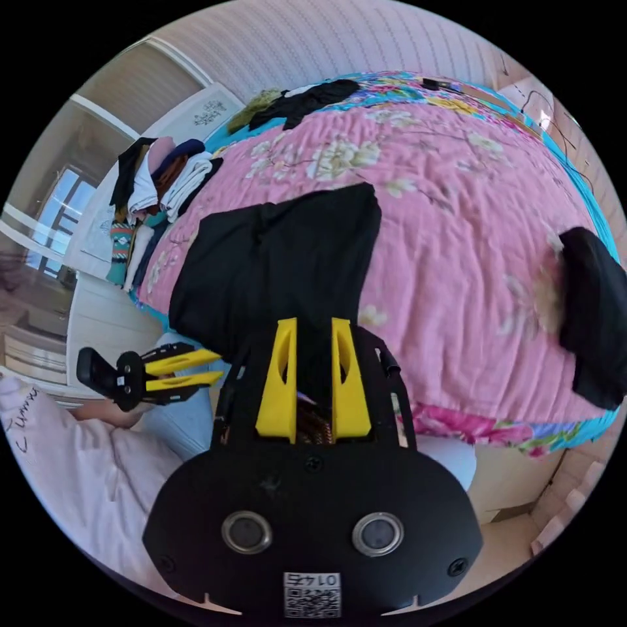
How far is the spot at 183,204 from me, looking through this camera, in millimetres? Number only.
570
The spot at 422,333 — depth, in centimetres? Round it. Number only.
20
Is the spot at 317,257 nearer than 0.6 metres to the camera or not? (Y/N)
Y
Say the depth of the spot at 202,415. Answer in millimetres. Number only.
344
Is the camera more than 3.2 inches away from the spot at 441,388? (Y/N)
Y
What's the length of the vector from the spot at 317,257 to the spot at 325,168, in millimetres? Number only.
264
